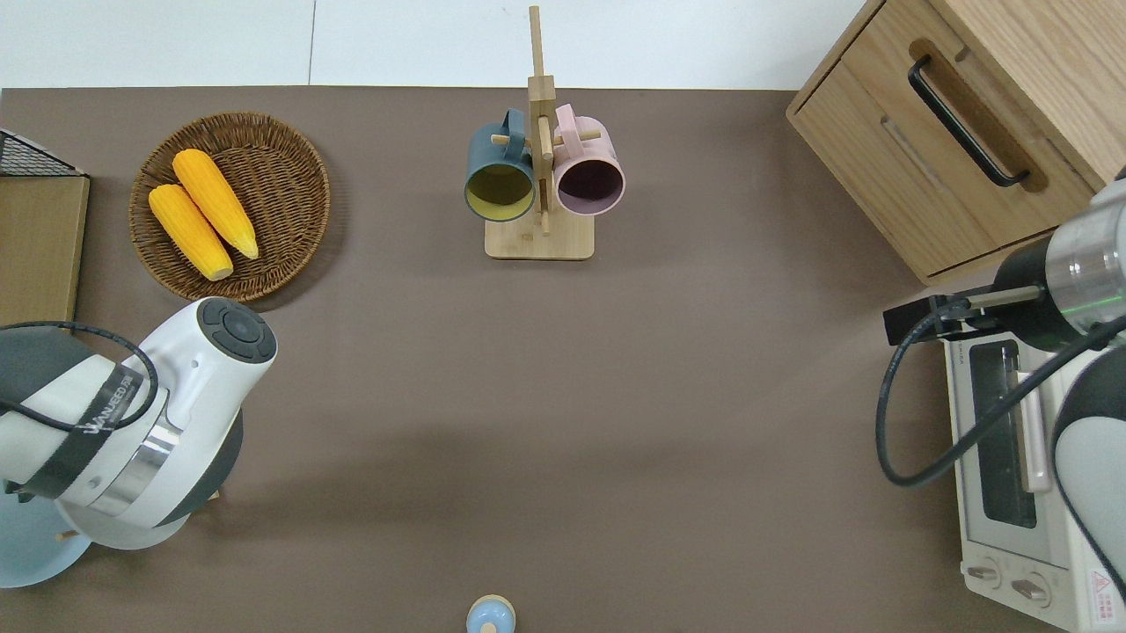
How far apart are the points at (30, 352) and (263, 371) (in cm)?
14.6
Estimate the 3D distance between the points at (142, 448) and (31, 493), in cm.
30.5
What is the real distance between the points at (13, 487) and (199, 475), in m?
0.276
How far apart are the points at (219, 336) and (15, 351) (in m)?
0.117
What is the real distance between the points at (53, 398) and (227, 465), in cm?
12.4
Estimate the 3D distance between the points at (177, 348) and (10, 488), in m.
0.274
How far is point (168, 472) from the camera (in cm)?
43.2
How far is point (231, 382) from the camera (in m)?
0.474
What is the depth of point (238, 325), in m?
0.492
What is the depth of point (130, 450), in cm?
41.8
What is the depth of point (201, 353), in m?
0.461
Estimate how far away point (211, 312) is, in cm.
47.9
